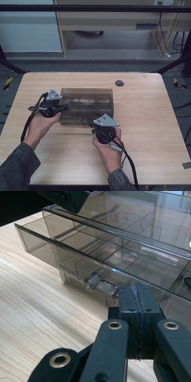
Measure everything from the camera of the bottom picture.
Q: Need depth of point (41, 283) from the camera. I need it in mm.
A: 262 mm
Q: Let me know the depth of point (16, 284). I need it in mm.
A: 265 mm
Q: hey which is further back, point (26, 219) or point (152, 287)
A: point (26, 219)
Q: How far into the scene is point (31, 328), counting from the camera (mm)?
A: 208 mm
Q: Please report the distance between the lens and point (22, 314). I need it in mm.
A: 223 mm
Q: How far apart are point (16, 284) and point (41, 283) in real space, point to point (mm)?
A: 36 mm
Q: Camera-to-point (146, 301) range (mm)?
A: 82 mm
